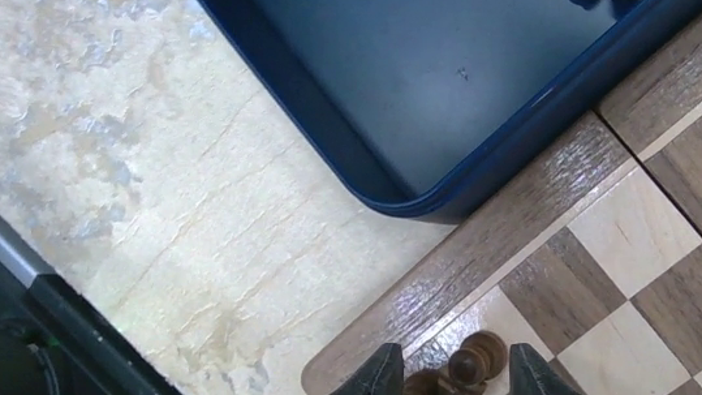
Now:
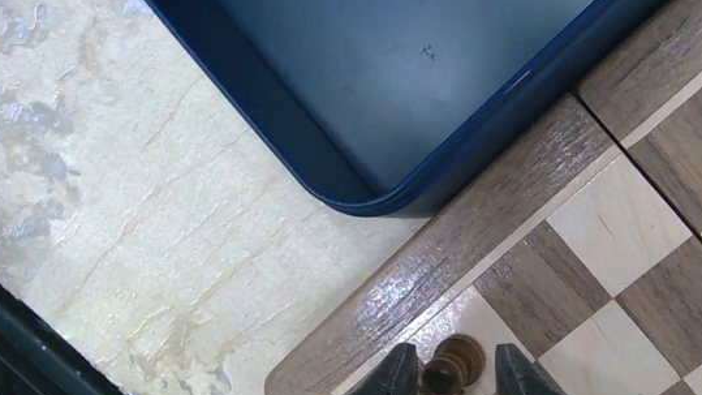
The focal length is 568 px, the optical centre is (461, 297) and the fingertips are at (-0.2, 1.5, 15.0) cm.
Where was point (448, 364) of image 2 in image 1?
[473, 355]
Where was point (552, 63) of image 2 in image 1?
[574, 81]
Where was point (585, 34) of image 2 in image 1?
[604, 56]
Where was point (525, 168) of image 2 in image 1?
[548, 179]
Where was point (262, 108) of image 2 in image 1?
[310, 119]
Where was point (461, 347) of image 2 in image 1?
[486, 342]
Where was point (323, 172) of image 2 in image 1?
[363, 176]
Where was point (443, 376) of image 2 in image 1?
[466, 365]
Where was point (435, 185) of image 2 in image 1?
[466, 190]
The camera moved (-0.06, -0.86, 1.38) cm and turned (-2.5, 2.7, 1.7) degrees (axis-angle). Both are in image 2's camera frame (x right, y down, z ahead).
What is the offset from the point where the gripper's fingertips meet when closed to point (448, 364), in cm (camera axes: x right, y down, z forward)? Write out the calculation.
In image 1: (473, 355)
Lens distortion: small
Corrected for the turn = (473, 355) rotated by (2.5, -2.7, -1.7) degrees = (448, 330)
Parallax in y = 330 - 364 = -34 px
Pixels from centre = 330 - 297 = 33 px
Depth = (focal length * move down - pixels from centre * move ahead) / parallax = (568 * (-0.86) - 33 * 1.38) / (-34) = (-488.48 - 45.54) / (-34) = -534.02 / (-34) = 15.7 cm
Right of the camera = (x - centre x) * depth / focal length = (448 - 461) * 15.7 / 568 = -0.4 cm
Down from the camera = (y - centre y) * depth / focal length = (364 - 297) * 15.7 / 568 = 1.9 cm
Offset = (right, down, depth) - fingertips = (-0.4, 1.9, 15.7) - (-0.2, 1.5, 15.0) = (-0.2, 0.4, 0.7) cm
Between the fingers? yes
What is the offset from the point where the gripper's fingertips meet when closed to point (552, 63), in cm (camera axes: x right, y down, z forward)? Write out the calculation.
In image 1: (574, 81)
Lens distortion: small, but there's too little parallax to triangulate reliably
Estimated depth ~ 13.5 cm
Right of the camera = (x - centre x) * depth / focal length = (552 - 461) * 13.5 / 568 = 2.2 cm
Down from the camera = (y - centre y) * depth / focal length = (63 - 297) * 13.5 / 568 = -5.6 cm
Offset = (right, down, depth) - fingertips = (2.2, -5.6, 13.5) - (-0.2, 1.5, 15.0) = (2.4, -7.1, -1.5) cm
Between the fingers? no
